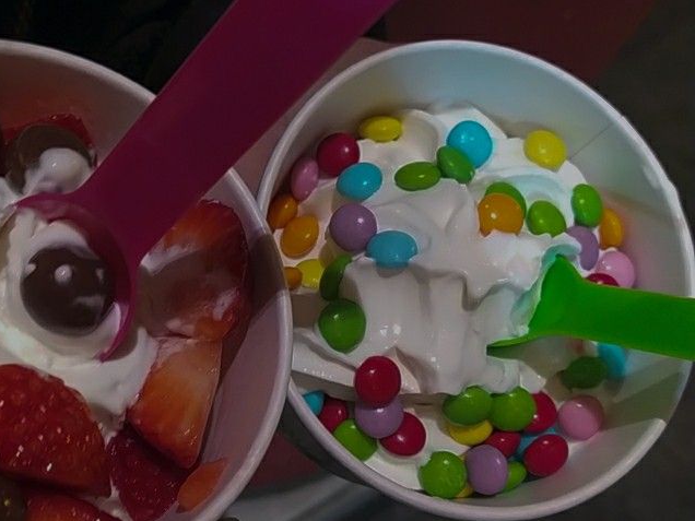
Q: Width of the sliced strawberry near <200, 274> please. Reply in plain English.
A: The sliced strawberry near <200, 274> has a width of 2.0 centimetres.
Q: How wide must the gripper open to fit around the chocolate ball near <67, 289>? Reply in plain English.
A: The chocolate ball near <67, 289> is roughly 1.7 centimetres across.
